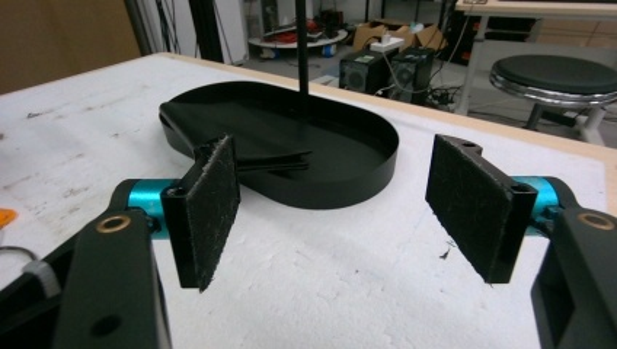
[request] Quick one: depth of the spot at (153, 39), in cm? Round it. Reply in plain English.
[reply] The distance between the lens and the spot at (153, 39) is 186cm.
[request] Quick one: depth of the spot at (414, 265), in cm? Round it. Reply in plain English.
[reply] The distance between the lens and the spot at (414, 265) is 22cm.
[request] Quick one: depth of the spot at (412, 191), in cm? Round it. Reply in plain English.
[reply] The distance between the lens and the spot at (412, 191) is 29cm.
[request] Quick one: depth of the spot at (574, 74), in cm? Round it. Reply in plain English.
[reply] The distance between the lens and the spot at (574, 74) is 85cm.
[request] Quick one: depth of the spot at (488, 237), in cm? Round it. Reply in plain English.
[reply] The distance between the lens and the spot at (488, 237) is 8cm.
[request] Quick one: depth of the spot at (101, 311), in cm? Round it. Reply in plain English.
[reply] The distance between the lens and the spot at (101, 311) is 5cm.
